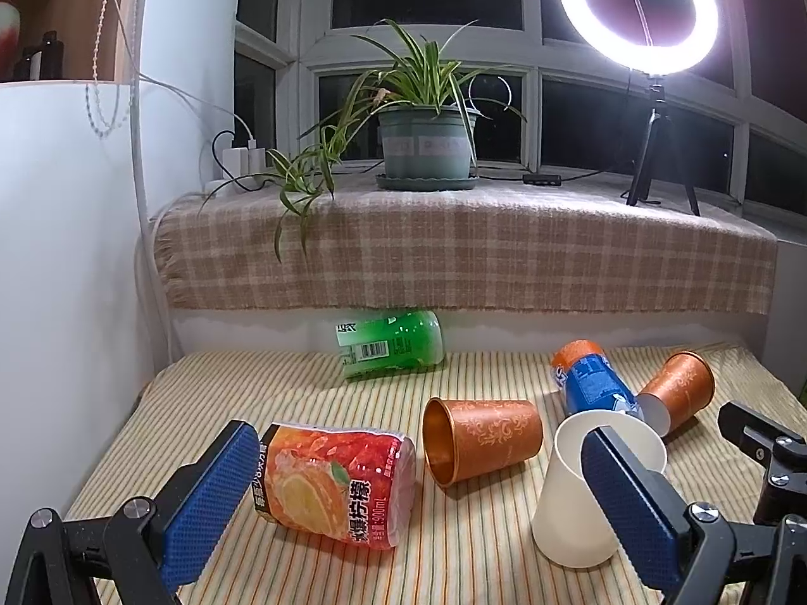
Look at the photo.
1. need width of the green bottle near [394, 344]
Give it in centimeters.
It's about 6.1 cm across.
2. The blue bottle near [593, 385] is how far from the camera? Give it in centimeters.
32.8 cm or so.
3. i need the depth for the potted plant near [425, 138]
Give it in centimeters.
49.0 cm or so.
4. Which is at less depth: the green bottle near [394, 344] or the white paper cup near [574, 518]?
It's the white paper cup.
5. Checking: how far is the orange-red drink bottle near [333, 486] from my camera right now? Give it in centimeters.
Somewhere near 21.8 cm.
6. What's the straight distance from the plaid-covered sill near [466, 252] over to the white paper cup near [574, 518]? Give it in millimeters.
Close to 322 mm.
